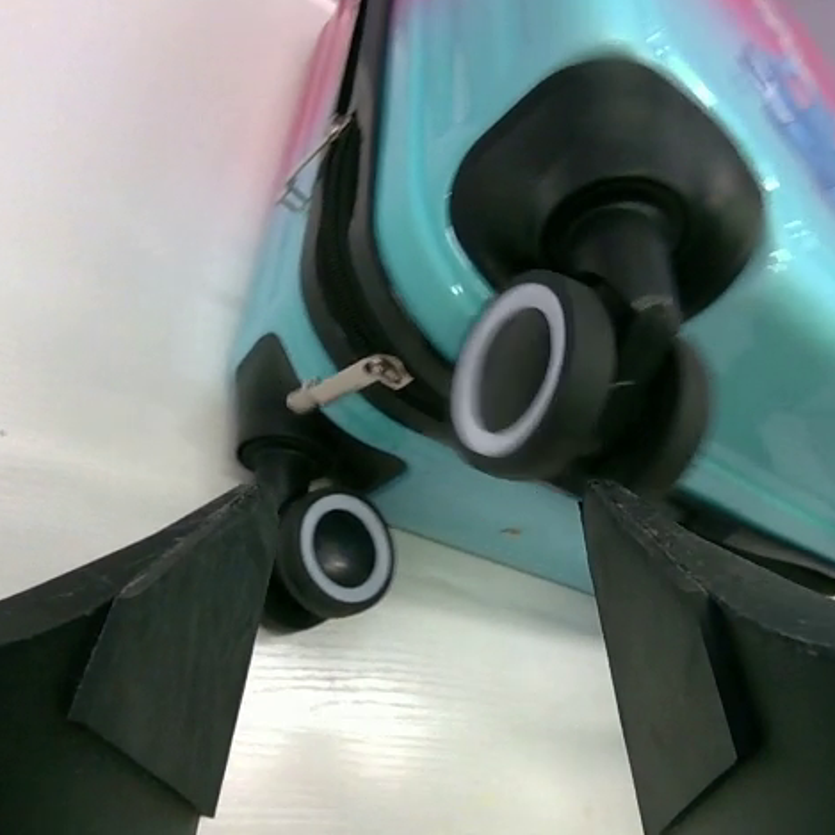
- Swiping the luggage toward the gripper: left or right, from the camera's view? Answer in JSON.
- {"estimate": "left"}
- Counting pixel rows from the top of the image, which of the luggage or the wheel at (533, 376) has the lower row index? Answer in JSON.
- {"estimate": "the luggage"}
